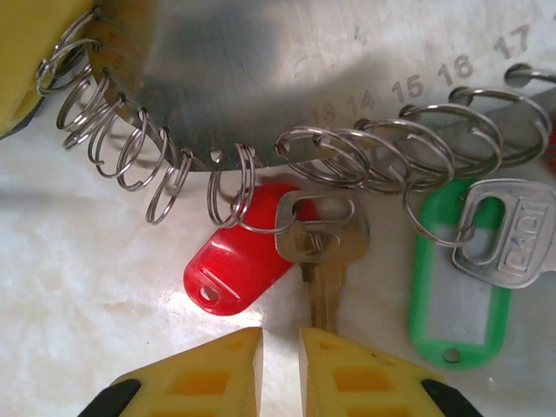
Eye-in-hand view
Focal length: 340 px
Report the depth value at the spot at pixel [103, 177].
The distance from the camera to the spot at pixel [103, 177] is 11.4 centimeters.

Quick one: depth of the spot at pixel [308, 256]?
The spot at pixel [308, 256] sits 9.2 centimeters from the camera.

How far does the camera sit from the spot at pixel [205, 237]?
The depth of the spot at pixel [205, 237] is 10.5 centimeters.

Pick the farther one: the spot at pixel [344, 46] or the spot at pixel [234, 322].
Checking the spot at pixel [344, 46] against the spot at pixel [234, 322], the farther from the camera turns out to be the spot at pixel [234, 322].

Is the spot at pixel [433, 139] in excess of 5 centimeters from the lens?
yes

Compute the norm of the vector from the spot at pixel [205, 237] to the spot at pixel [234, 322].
The 3D distance between the spot at pixel [205, 237] and the spot at pixel [234, 322] comes to 2.8 centimeters.

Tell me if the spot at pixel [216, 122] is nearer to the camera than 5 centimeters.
no

